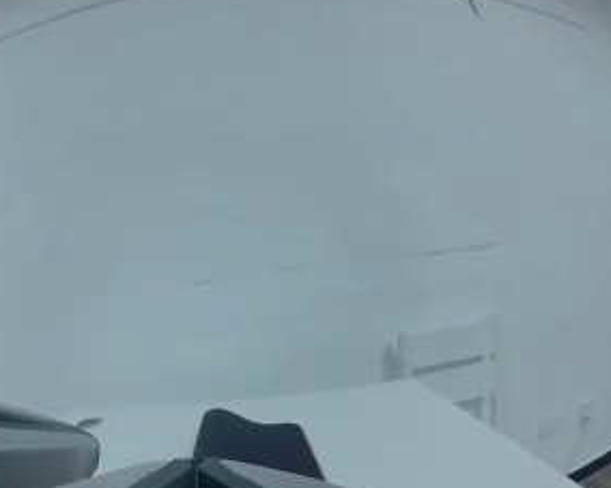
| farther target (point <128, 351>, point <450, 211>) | point <450, 211> |
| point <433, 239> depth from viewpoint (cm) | 103.1 |
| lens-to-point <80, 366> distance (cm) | 73.7 |
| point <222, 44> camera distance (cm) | 97.9 |
